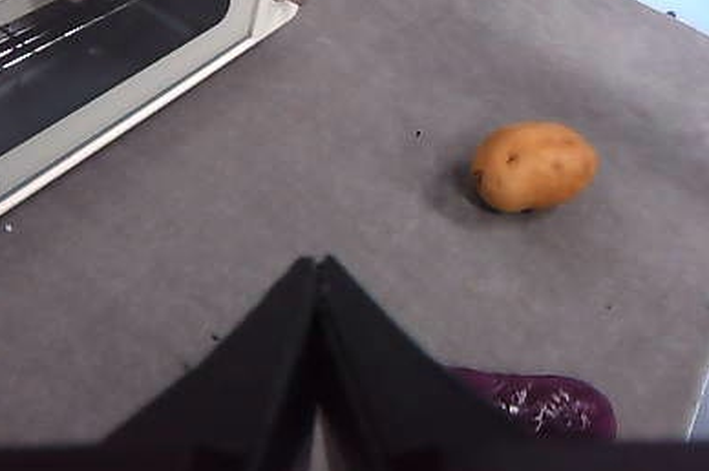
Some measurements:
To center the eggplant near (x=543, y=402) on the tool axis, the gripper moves 12.0 cm to the right and 22.6 cm down.
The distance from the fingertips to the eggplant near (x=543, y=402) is 36.3 cm.
